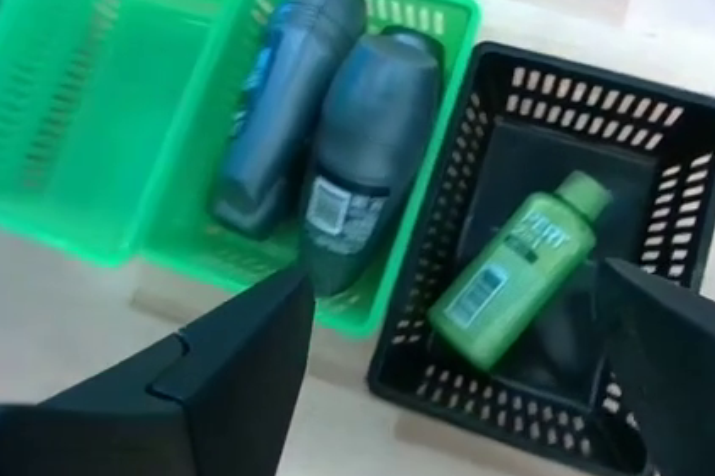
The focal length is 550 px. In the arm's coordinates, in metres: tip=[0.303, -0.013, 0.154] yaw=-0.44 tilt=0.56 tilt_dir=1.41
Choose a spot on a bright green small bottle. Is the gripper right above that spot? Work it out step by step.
Bright green small bottle: pixel (517, 271)
Going straight down, the gripper lands at: (490, 294)
Error right in the picture ≈ 0.012 m
Error up in the picture ≈ 0.010 m
Picture right, in the arm's axes = (cos(yaw), sin(yaw)) = (cos(-0.44), sin(-0.44)) = (0.905, -0.426)
Picture up, in the arm's axes = (-sin(yaw), cos(yaw)) = (0.426, 0.905)
Move = error right * picture right + error up * picture up = 0.012 * (0.905, -0.426) + 0.010 * (0.426, 0.905) = (0.015, 0.004) m
New position = tip + move = (0.303, -0.013) + (0.015, 0.004) = (0.318, -0.009) m
Distance to move = sqrt(0.015^2 + 0.004^2) = 0.016 m
Lined up (within 0.02 m)? 0.016 < 0.02, so yes
